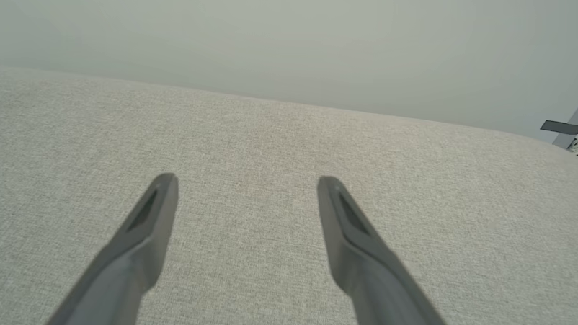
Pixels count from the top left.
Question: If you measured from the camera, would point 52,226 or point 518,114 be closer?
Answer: point 52,226

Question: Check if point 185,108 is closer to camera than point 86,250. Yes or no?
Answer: no

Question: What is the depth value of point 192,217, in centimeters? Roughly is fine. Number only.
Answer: 27

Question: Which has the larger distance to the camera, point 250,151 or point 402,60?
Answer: point 402,60

